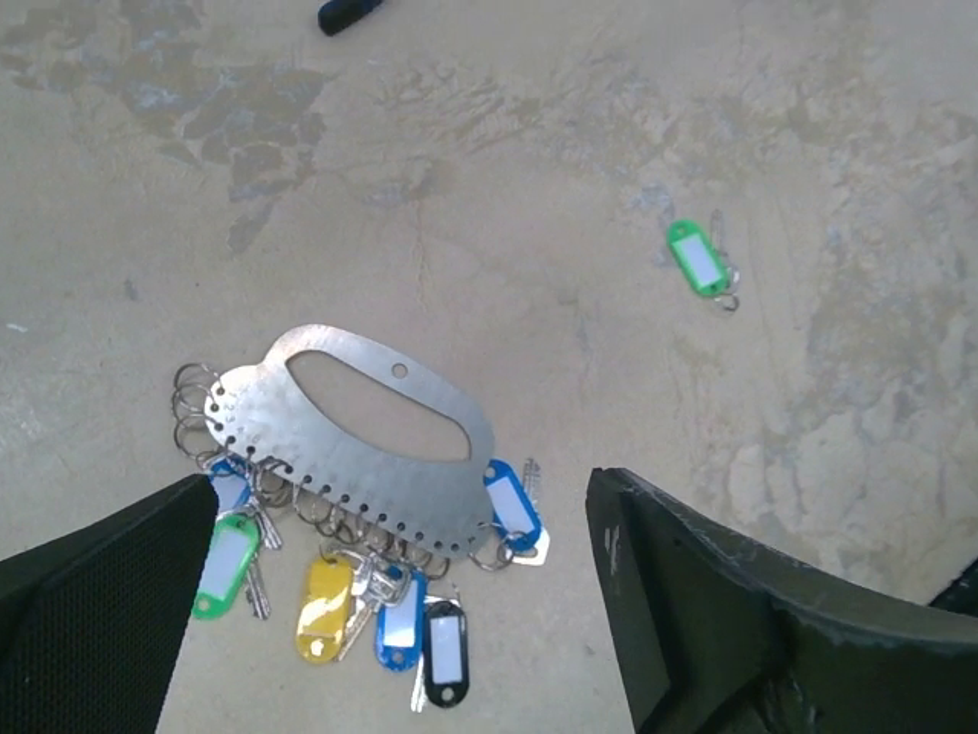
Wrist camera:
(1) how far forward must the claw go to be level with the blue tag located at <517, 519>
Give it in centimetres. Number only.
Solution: 8.7
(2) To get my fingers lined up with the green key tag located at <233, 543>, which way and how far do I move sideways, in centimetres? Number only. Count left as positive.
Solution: 9.0
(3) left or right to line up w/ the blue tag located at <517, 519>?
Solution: right
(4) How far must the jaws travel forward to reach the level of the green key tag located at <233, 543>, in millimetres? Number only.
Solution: 64
